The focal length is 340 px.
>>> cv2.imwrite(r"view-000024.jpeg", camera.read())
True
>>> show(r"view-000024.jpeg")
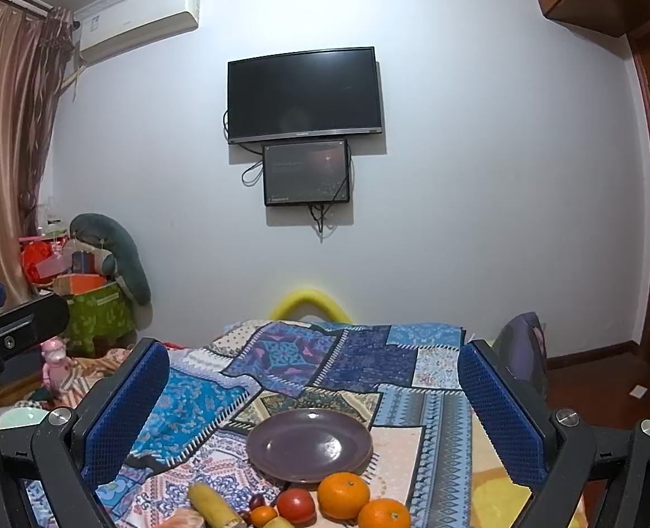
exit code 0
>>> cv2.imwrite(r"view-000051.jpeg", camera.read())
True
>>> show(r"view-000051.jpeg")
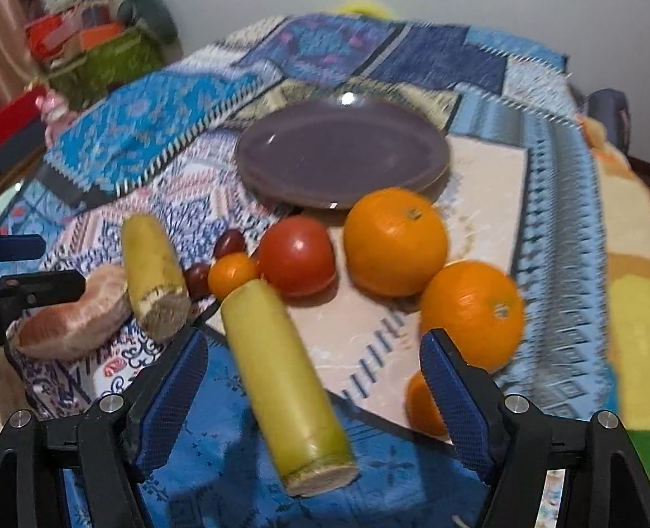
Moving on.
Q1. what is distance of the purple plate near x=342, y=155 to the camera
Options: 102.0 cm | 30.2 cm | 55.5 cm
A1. 30.2 cm

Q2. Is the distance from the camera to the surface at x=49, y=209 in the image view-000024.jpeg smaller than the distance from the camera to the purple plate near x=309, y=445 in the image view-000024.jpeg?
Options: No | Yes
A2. No

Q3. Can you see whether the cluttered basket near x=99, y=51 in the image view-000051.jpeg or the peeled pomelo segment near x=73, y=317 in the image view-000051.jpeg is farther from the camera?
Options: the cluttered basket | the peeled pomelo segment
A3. the cluttered basket

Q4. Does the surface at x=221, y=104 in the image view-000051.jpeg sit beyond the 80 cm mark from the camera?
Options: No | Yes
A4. No

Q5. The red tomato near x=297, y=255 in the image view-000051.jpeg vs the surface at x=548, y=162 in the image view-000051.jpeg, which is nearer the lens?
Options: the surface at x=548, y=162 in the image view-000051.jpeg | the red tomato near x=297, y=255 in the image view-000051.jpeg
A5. the red tomato near x=297, y=255 in the image view-000051.jpeg

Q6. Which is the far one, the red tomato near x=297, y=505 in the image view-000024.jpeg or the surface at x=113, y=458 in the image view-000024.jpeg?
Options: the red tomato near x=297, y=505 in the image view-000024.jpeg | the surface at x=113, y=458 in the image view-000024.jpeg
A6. the red tomato near x=297, y=505 in the image view-000024.jpeg

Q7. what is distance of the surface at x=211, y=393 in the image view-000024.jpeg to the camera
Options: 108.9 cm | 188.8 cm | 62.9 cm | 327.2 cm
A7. 62.9 cm

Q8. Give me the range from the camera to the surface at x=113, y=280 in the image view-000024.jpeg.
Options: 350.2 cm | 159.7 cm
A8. 159.7 cm

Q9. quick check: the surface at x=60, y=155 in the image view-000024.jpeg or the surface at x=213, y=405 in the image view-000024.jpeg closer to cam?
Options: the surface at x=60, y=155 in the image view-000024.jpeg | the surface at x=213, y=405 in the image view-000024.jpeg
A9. the surface at x=213, y=405 in the image view-000024.jpeg

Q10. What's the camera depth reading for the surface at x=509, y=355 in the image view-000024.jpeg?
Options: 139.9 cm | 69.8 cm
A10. 139.9 cm

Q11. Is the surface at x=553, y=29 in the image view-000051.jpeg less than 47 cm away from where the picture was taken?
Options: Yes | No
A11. No

